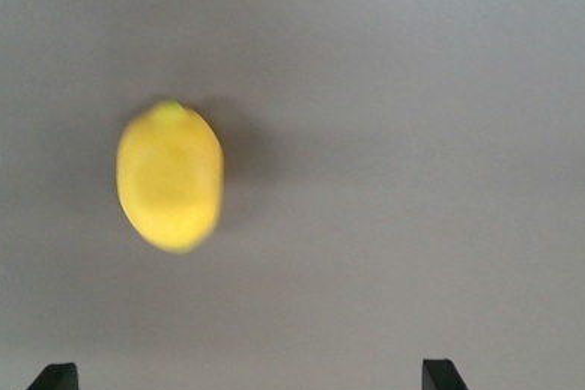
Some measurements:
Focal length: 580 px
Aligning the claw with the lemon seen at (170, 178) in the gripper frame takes 6 centimeters to the left and 3 centimeters up.
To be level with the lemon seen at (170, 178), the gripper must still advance 18 centimeters.
